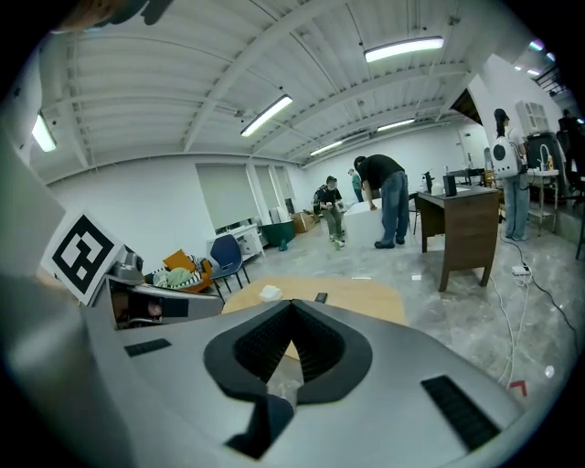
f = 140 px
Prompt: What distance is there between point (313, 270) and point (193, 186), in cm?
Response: 288.1 cm

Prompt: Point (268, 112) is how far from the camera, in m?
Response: 1.830 m

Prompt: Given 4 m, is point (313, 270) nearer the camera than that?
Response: yep

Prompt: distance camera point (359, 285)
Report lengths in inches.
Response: 25.0 in

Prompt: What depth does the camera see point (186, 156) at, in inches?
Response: 91.9 in

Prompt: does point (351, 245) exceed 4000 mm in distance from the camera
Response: nope

